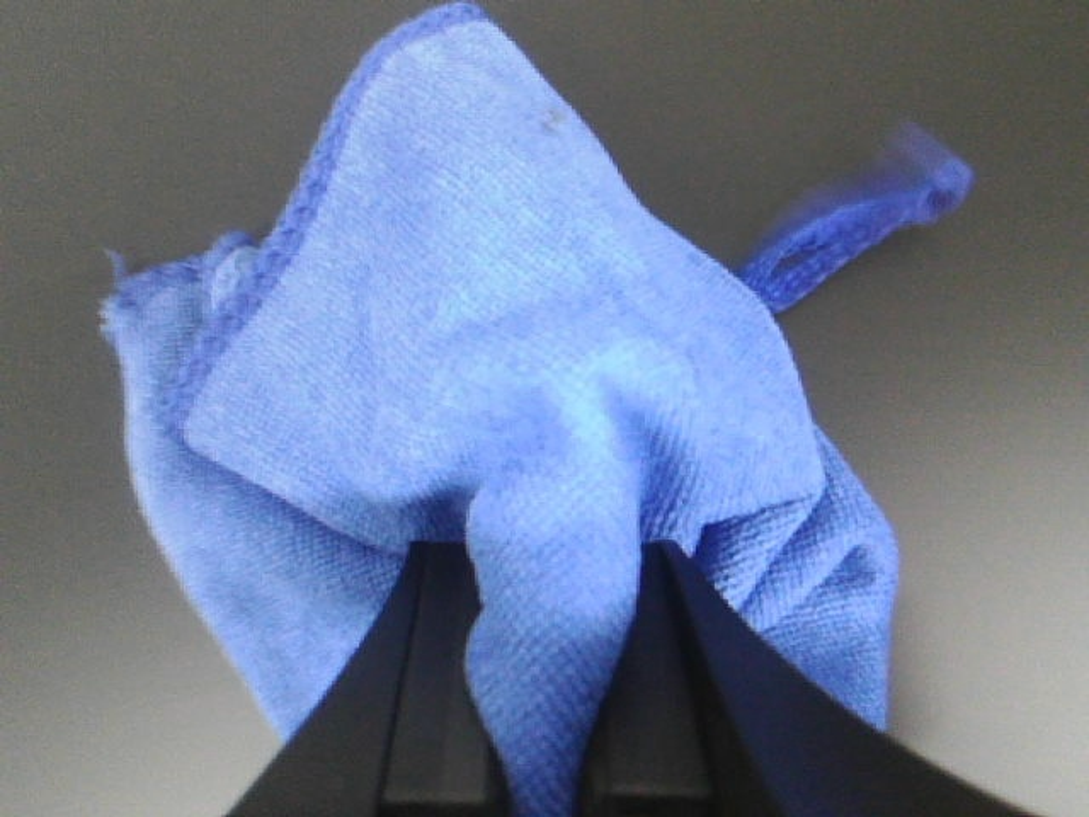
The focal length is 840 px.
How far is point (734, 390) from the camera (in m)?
0.117
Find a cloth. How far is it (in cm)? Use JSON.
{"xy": [467, 348], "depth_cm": 11.1}
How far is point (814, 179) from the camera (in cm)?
15.1
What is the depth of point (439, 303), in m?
0.116
